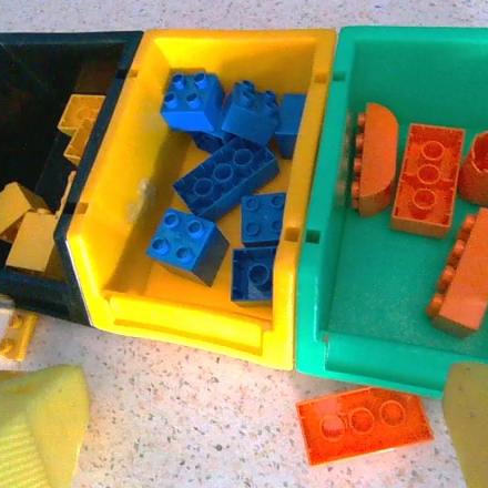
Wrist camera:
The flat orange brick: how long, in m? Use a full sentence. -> A ruler laid along the flat orange brick would read about 0.064 m.
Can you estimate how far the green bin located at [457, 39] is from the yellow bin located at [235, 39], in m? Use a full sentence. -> The 3D distance between the yellow bin located at [235, 39] and the green bin located at [457, 39] comes to 0.119 m.
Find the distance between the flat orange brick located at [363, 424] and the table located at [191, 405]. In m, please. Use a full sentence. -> The actual distance between the flat orange brick and the table is close to 0.100 m.
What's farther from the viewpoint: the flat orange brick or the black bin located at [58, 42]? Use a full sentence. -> Out of the flat orange brick and the black bin located at [58, 42], the one further from the camera is the black bin.
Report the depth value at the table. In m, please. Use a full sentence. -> The table has a depth from the camera of 0.258 m.
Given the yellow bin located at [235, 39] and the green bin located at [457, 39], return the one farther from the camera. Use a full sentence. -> Of the yellow bin located at [235, 39] and the green bin located at [457, 39], the one farther from the camera is the yellow bin.
